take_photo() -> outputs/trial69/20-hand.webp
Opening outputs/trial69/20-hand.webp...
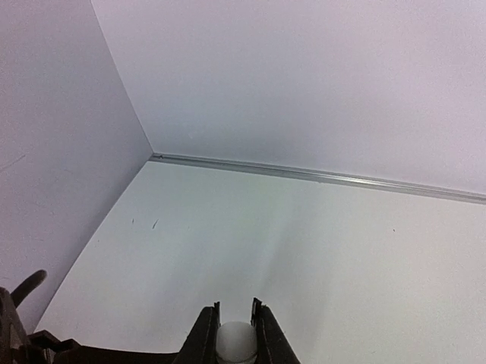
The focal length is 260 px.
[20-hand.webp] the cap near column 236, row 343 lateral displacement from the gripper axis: Left 0.1 inches.
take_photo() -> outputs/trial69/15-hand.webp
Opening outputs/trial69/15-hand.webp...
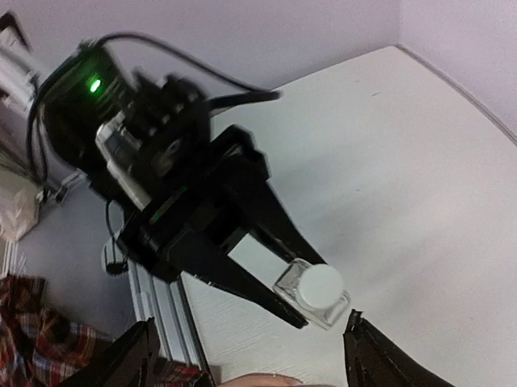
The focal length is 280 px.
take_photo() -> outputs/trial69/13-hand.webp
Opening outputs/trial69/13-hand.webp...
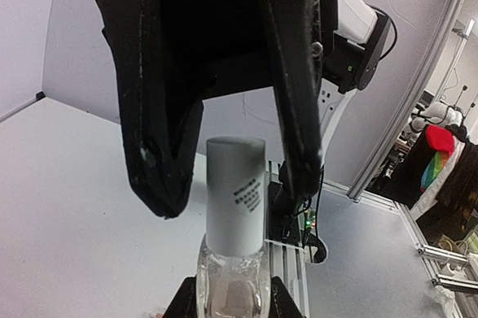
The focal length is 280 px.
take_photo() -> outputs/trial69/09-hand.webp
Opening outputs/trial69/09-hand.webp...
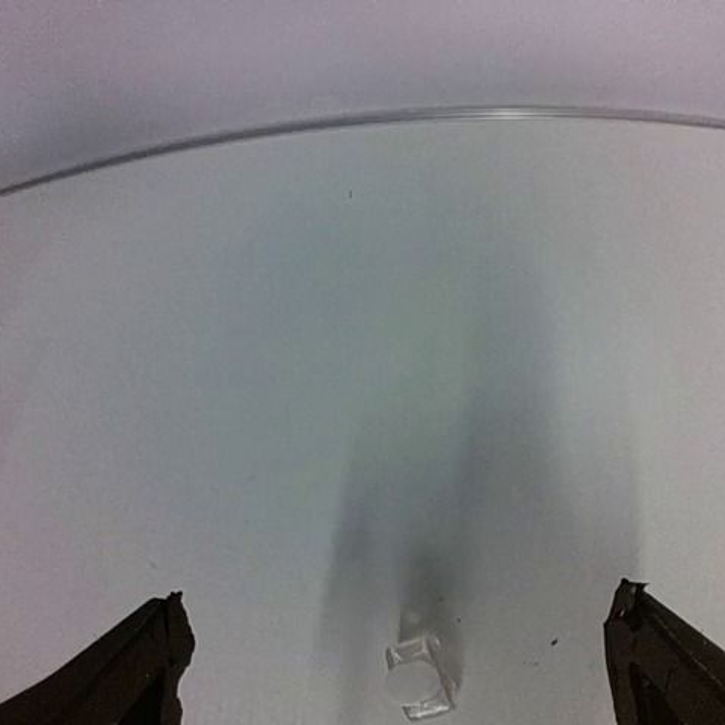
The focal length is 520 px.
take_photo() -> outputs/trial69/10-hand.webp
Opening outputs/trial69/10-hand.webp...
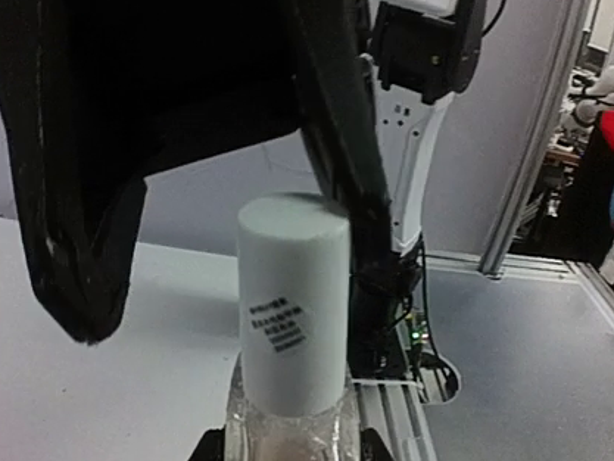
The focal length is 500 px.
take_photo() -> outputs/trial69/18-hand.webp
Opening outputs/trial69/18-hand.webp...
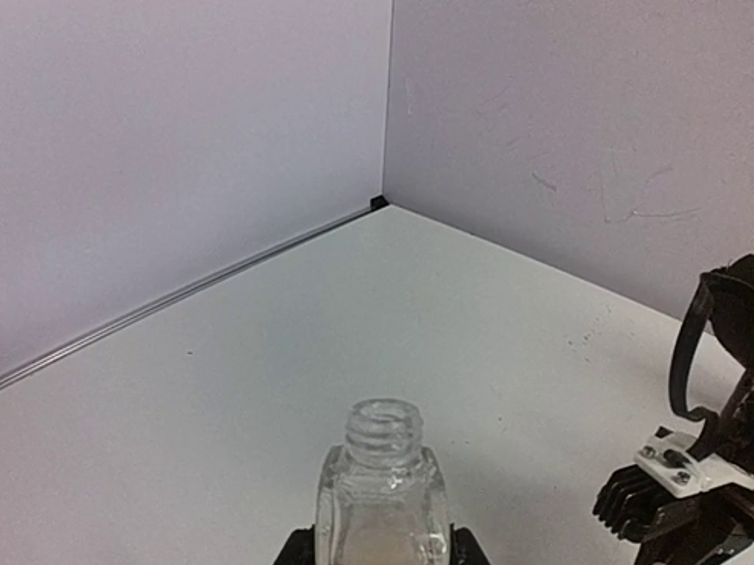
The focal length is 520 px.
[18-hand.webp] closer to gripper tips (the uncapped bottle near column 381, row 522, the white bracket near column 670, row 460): The uncapped bottle.
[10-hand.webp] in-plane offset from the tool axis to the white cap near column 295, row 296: Left 0.0 inches, up 1.9 inches.
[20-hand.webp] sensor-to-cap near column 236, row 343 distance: 3.0 inches.
